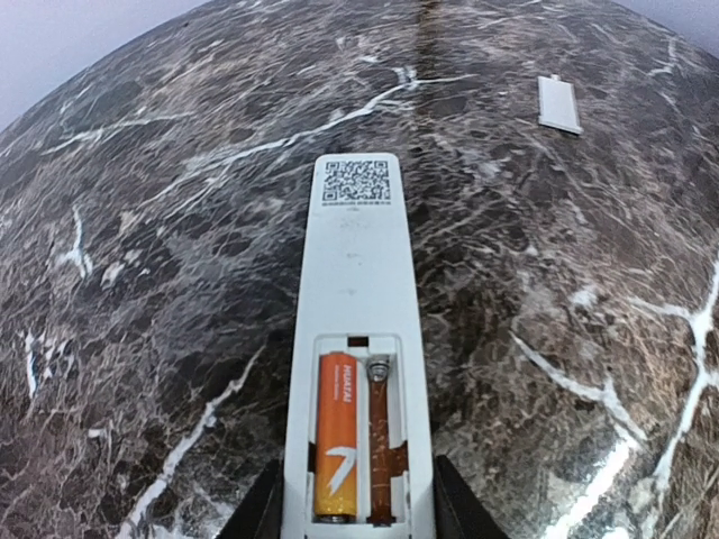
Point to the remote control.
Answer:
(357, 281)

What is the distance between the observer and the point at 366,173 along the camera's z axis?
0.148 meters

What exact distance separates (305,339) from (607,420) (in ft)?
0.378

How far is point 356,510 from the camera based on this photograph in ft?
0.251

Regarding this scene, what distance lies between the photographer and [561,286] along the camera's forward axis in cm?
14.5

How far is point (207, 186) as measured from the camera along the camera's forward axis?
0.199m

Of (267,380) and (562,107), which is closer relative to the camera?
(267,380)

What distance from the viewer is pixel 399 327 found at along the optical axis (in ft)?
0.342

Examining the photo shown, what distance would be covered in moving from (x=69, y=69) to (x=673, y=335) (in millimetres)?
631

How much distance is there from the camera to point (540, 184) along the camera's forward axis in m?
0.175

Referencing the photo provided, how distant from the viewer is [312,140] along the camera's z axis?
20.8cm

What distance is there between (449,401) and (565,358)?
0.161 ft

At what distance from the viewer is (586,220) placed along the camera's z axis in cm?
16.1

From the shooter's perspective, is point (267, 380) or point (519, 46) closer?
point (267, 380)

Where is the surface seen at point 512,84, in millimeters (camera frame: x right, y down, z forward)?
(110, -125, 224)

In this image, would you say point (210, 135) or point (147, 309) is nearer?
point (147, 309)

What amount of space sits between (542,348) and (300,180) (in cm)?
13.8

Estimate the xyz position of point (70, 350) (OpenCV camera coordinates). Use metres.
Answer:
(-0.139, 0.040, 0.154)
